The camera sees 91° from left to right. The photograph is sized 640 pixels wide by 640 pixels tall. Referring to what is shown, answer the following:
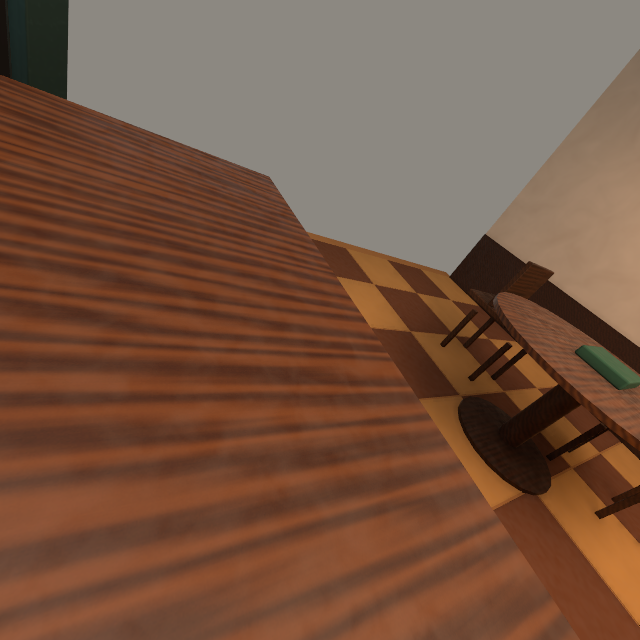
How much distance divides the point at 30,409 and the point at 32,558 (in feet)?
0.386

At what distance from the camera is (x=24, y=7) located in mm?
763

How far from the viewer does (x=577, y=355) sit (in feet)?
5.171

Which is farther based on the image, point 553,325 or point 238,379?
point 553,325

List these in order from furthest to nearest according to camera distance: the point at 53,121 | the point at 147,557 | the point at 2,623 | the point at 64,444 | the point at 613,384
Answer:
1. the point at 613,384
2. the point at 53,121
3. the point at 64,444
4. the point at 147,557
5. the point at 2,623

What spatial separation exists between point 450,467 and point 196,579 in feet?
1.162

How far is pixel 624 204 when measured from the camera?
2.954 metres

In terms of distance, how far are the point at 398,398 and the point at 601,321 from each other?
140.71 inches

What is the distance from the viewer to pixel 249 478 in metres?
0.312

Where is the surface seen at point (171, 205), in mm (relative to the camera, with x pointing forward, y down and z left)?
(651, -237, 307)

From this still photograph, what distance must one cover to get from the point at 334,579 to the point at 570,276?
3.988 meters

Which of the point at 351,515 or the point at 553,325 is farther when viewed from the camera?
the point at 553,325

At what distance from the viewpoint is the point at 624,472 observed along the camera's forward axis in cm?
241.3

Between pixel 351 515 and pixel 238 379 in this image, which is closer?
pixel 351 515

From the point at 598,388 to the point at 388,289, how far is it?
1840 millimetres

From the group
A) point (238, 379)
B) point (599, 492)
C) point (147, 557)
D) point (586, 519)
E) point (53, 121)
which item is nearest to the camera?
point (147, 557)

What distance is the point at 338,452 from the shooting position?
38.3 centimetres

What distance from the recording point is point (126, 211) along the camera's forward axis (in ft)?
1.838

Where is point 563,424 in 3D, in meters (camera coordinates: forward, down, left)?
(2.551, 0.847, -1.974)

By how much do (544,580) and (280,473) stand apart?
170.3 cm

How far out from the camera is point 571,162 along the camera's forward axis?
3325 millimetres

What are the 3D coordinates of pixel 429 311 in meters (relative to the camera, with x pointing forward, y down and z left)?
(3.058, -0.083, -1.064)

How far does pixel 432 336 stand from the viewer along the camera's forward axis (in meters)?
2.659
